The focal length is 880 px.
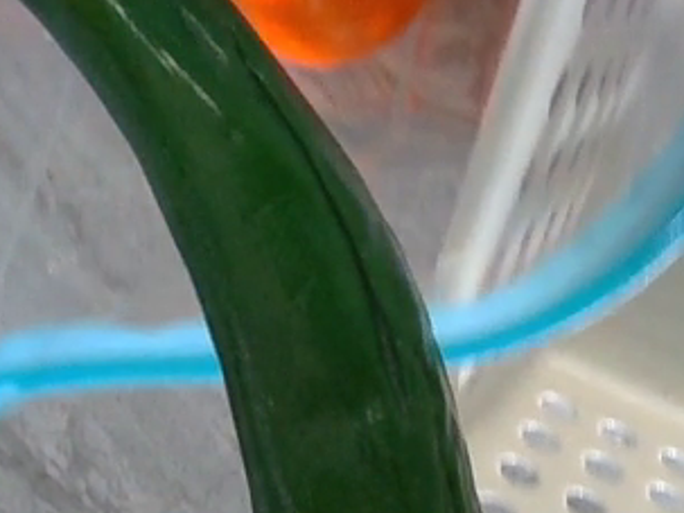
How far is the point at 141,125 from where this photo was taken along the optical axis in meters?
0.068

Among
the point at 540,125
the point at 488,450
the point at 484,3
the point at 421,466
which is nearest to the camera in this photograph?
the point at 421,466

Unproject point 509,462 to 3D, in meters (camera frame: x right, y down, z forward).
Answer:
(0.035, 0.043, 0.179)

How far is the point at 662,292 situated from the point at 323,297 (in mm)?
161

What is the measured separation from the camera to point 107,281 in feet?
0.943

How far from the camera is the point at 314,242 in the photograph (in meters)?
0.066

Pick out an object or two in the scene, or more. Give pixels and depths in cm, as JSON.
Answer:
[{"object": "cucumber", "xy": [323, 353], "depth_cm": 6.6}]

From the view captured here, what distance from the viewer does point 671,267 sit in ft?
0.672

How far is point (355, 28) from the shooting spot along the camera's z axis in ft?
0.534

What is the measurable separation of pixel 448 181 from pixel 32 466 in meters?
0.202

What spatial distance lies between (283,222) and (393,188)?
0.554ft

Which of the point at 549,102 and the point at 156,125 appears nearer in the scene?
the point at 156,125

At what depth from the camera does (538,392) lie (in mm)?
203

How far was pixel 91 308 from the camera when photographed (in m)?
0.294

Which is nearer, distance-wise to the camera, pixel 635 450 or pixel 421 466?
pixel 421 466

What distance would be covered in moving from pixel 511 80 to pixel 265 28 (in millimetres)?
49

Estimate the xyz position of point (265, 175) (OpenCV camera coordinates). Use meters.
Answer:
(-0.006, -0.006, 0.066)

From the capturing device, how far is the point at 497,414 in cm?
18.9
